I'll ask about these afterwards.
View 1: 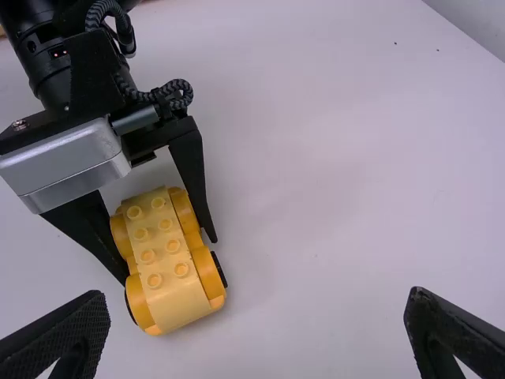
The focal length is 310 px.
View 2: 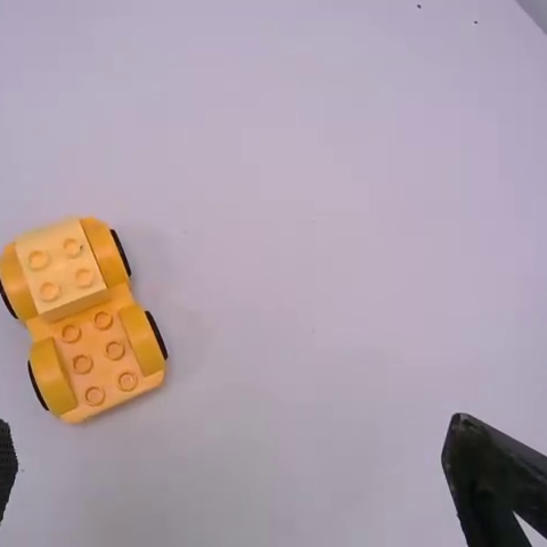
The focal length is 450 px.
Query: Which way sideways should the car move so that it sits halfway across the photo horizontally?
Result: Right.
